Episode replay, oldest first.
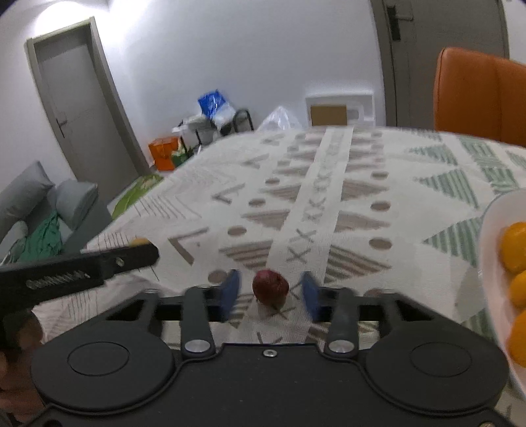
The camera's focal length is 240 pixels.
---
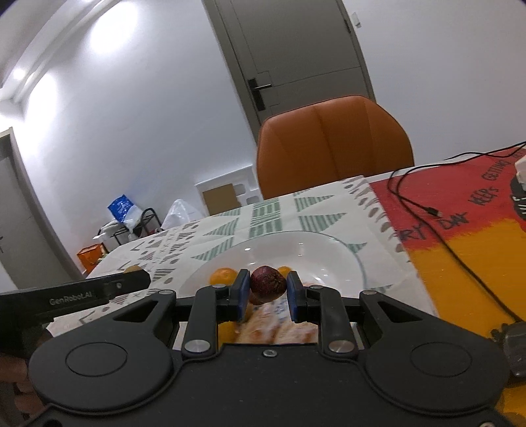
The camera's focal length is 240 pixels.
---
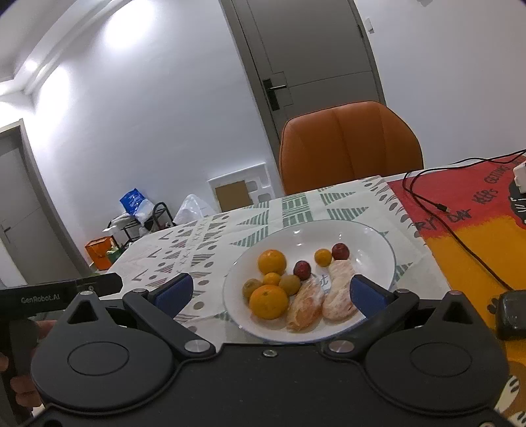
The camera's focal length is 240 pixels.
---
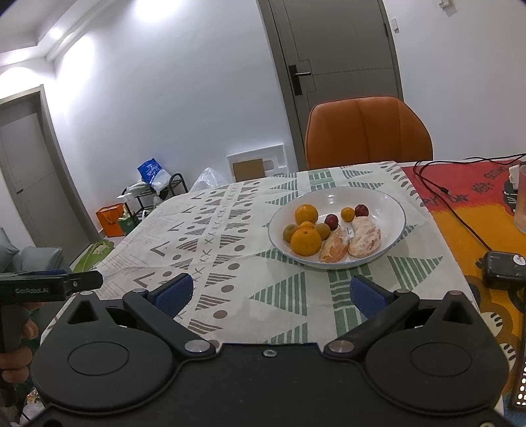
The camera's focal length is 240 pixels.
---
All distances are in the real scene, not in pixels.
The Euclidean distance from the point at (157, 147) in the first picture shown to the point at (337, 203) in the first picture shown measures 245.5 centimeters.
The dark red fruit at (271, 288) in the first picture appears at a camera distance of 15.1 centimeters.
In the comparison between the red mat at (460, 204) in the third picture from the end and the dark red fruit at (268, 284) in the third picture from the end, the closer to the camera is the dark red fruit.
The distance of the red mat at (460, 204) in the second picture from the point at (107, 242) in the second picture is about 248.1 centimeters.
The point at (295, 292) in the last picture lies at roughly 29.8 centimeters from the camera.
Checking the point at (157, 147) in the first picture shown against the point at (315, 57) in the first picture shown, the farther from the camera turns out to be the point at (157, 147) in the first picture shown.
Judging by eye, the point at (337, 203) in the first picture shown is 22.9 centimeters from the camera.
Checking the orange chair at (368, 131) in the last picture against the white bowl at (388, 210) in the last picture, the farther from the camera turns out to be the orange chair.
